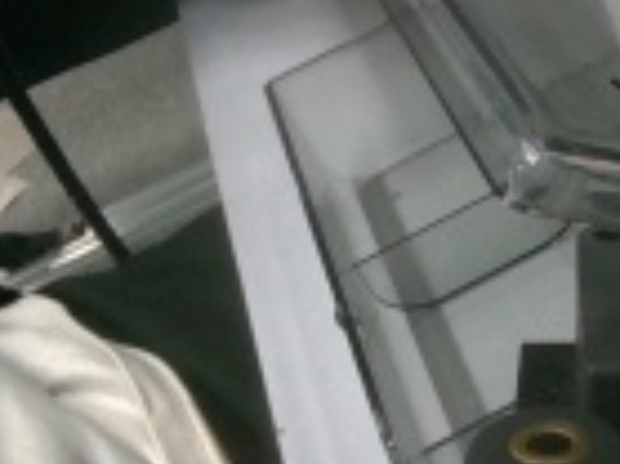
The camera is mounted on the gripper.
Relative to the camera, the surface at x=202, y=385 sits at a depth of 14 in.
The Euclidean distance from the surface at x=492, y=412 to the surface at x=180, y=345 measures 7 in.
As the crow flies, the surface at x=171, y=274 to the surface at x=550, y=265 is 8 in.
